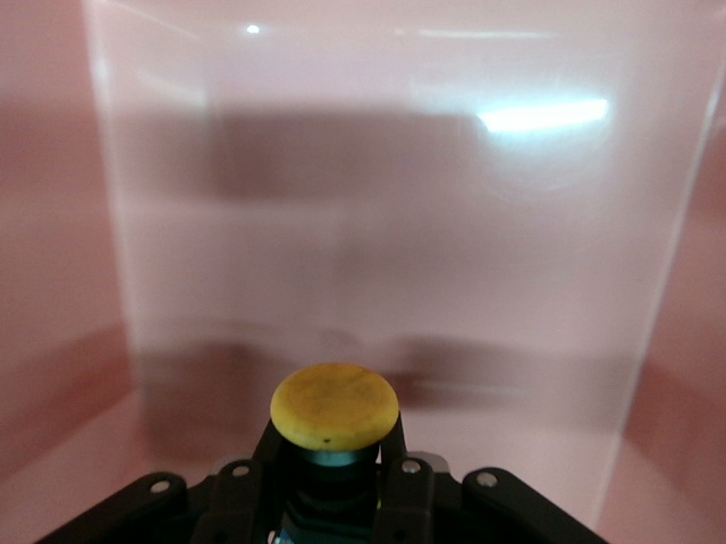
Tell me how far into the scene the button at (334, 405) sits, measured from the camera. In mm, please. -> roughly 132 mm
Can you tell how much farther the camera is from pixel (193, 215) than from pixel (495, 500) (mm)? -> roughly 77 mm
i need the depth for pixel (202, 115)
In mm, please. -> roughly 165 mm
If I'm looking through this camera, how far away is pixel (152, 227) (mm)? -> roughly 183 mm
From pixel (202, 115), how far is the button at (334, 405) (mm)? -> roughly 117 mm
Please tell me the depth of pixel (82, 353) as seen from the camera. In mm, please. -> roughly 182 mm
dist pixel (280, 221) to pixel (293, 320) (mm)? -> roughly 43 mm
From where this photo was taken, how far away is pixel (280, 221) (mm)? -> roughly 174 mm
